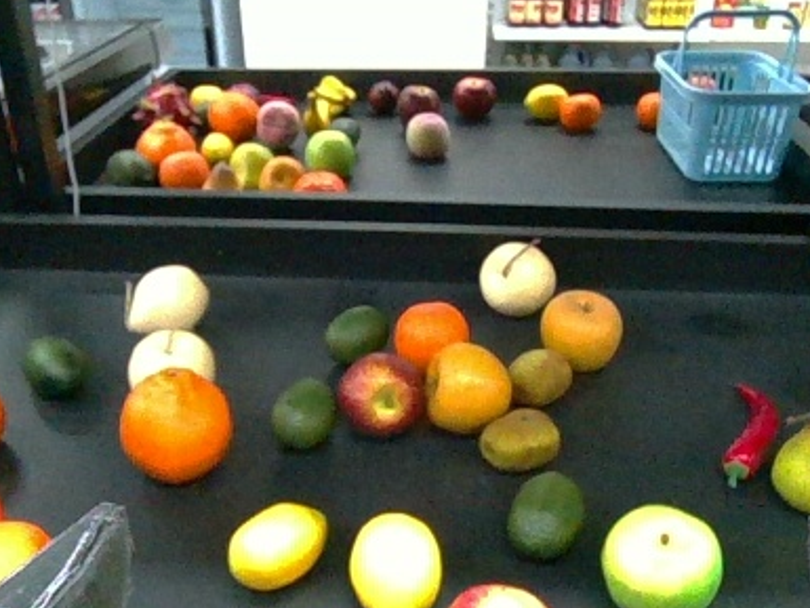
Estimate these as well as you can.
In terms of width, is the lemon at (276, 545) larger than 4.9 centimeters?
yes
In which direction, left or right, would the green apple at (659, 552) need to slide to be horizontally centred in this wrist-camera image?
left
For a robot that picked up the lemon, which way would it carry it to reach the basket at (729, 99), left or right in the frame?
right
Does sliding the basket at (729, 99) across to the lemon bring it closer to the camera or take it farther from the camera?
closer
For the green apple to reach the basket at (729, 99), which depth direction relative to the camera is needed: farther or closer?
farther
